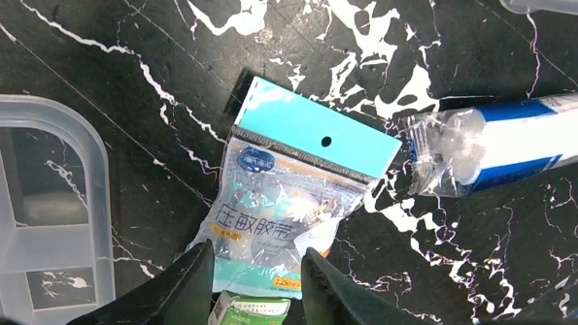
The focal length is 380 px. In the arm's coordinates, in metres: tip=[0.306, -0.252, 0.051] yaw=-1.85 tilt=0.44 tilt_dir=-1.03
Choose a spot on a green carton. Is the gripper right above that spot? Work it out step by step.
Green carton: at (244, 323)
Where the gripper would land: (242, 226)
Gap right in the picture: about -0.002 m
Gap up in the picture: about -0.054 m
Picture right, in the arm's axes = (cos(yaw), sin(yaw)) = (cos(-1.85), sin(-1.85)) = (-0.276, -0.961)
Picture up, in the arm's axes = (-sin(yaw), cos(yaw)) = (0.961, -0.276)
Move = gap right * picture right + gap up * picture up = -0.002 * (-0.276, -0.961) + (-0.054) * (0.961, -0.276) = (-0.051, 0.017) m
New position = tip + move = (0.306, -0.252) + (-0.051, 0.017) = (0.255, -0.235) m
Length of the move = sqrt((-0.051)^2 + 0.017^2) = 0.054 m
Lined up (within 0.02 m)? 0.054 >= 0.02, so no
